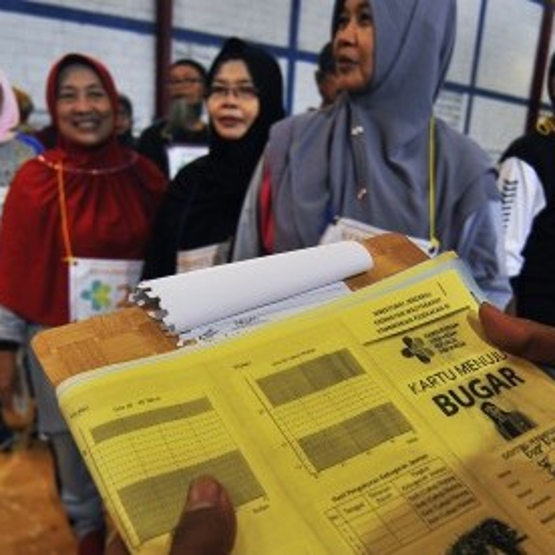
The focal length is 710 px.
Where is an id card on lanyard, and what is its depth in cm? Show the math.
Position in the image: (93, 272)
Endpoints: (41, 155), (111, 310)
Size in pixels = sqrt((111 - 41)^2 + (310 - 155)^2) = 170 px
True size ≈ 45.7 cm
Depth = focal length * true size / size in pixels = 710 * 45.7 / 170 = 190.9 cm
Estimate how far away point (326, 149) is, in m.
1.437
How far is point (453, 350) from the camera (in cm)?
96.6
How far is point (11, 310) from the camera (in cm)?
196.4
